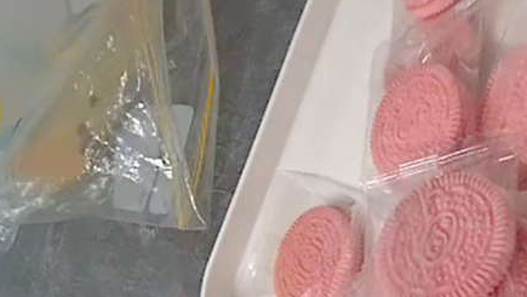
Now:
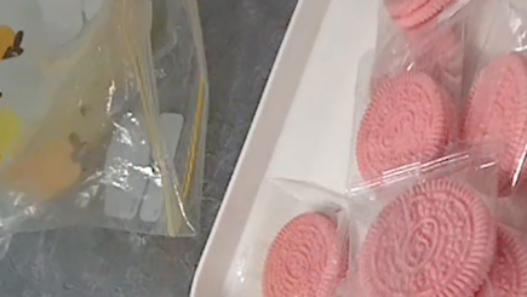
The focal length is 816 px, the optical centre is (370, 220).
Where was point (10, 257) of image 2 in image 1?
[17, 249]
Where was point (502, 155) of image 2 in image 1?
[521, 148]
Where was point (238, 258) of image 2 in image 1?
[249, 252]
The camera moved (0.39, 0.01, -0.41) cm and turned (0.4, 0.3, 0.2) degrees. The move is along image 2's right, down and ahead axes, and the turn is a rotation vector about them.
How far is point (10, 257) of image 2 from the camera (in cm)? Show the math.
In image 1: (17, 249)
Lens distortion: small
Corrected for the turn = (17, 249) rotated by (-0.4, -0.3, -0.2) degrees = (12, 256)
Disparity in x = 12 - 10 = 2 px, too small to triangulate
Depth by eye ≈ 57.0 cm
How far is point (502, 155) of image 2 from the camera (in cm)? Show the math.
In image 1: (521, 148)
Lens distortion: small, but non-square pixels can throw off triangulation
Depth by eye ≈ 25.9 cm
